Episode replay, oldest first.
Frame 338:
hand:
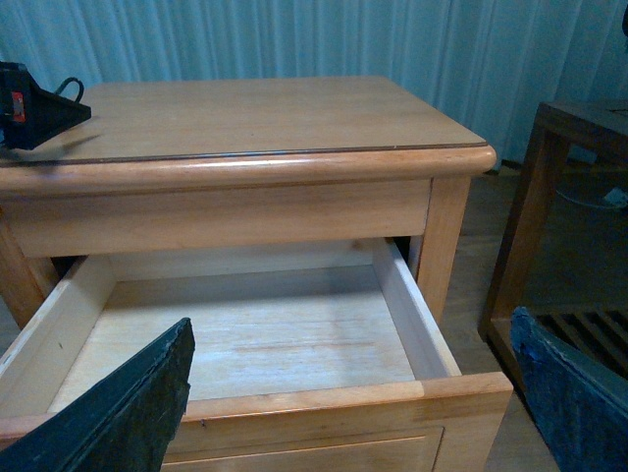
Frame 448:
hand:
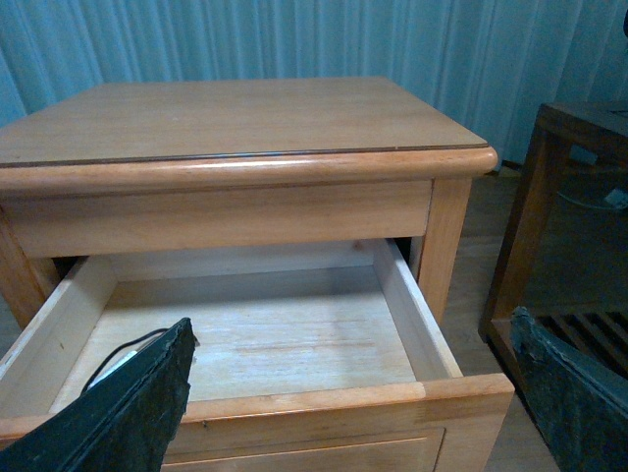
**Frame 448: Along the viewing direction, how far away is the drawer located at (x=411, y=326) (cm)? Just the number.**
37.5

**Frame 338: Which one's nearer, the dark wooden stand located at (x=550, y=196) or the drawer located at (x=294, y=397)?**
drawer

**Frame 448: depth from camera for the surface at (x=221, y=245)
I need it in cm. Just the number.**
38.2

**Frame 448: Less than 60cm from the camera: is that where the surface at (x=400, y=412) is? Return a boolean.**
True

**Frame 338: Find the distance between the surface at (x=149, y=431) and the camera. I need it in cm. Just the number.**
8.0

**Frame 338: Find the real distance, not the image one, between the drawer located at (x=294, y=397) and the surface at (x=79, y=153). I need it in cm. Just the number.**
28.2

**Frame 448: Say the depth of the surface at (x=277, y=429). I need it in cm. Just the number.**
23.4

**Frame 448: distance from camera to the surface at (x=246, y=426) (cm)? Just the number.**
23.0

